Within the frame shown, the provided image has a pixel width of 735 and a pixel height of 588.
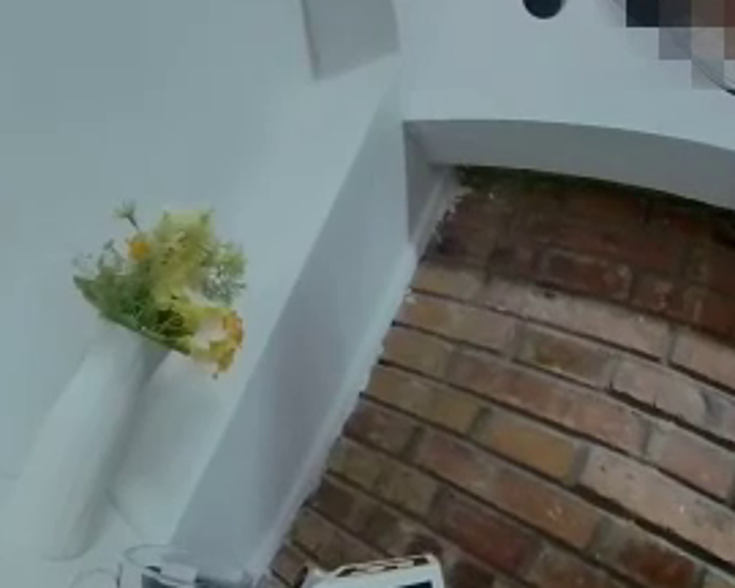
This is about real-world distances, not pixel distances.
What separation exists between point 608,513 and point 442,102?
52.8 cm

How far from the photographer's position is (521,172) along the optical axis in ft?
2.166

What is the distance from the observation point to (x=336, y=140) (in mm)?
553

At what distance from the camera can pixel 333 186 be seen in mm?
514

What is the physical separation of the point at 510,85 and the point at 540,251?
213 mm

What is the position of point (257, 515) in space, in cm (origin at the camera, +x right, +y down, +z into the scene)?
(-13.6, 29.3, 47.9)

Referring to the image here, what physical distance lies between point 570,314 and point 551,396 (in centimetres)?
10.7

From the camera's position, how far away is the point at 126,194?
0.414 m

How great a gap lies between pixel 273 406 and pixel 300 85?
0.472m

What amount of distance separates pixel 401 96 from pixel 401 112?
22 mm

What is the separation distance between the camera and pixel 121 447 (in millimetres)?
305

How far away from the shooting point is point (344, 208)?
20.55 inches

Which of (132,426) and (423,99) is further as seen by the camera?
(423,99)

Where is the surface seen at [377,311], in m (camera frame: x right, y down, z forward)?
(0.014, 0.025, 0.613)

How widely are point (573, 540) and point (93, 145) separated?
661mm

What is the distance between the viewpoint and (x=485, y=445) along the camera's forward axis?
487 mm

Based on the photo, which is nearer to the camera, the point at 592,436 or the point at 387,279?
the point at 592,436

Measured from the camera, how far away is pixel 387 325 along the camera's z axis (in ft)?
2.031

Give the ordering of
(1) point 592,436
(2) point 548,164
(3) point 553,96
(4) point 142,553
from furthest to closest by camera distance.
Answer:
(2) point 548,164, (3) point 553,96, (1) point 592,436, (4) point 142,553

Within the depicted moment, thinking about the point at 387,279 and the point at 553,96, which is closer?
the point at 553,96

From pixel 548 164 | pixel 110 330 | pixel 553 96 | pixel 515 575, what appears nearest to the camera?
pixel 110 330

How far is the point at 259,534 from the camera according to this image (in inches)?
19.18

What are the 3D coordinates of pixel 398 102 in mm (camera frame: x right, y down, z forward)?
(50, -260, 582)
